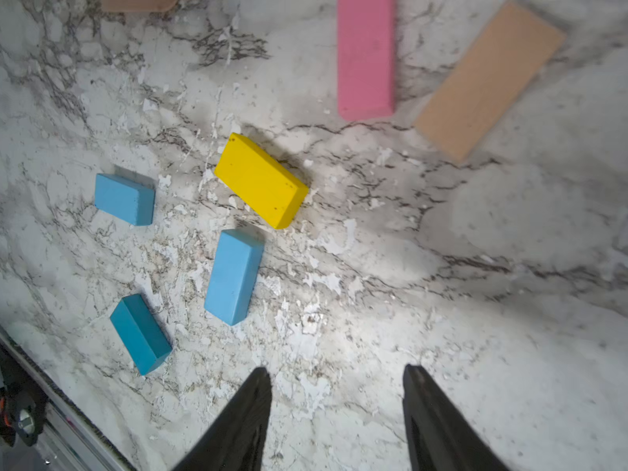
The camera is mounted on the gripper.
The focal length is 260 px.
Question: Work out how far point (409, 99) is from the camera's viewpoint. (in centimetres) Just the number.
Answer: 14.2

Question: distance from camera to point (119, 322)? (in centimetres) Just the number.
Answer: 24.6

Question: Assess if point (79, 404) is at a larger distance from the camera than point (349, 296). Answer yes or no.
Answer: yes

Question: At what distance from the camera does point (233, 41) appear? (in centimetres) Just the number.
Answer: 18.7

Question: Estimate how far from the lens point (559, 384) is. (in centimetres) Just the number.
Answer: 12.3

Question: Taking depth into account, what's the distance between point (192, 216) and point (559, 384)? (in centimetres) Just the number.
Answer: 25.2

Question: Give me the direct distance from point (233, 41) to point (79, 404). (in centimetres) Just the number.
Answer: 39.1

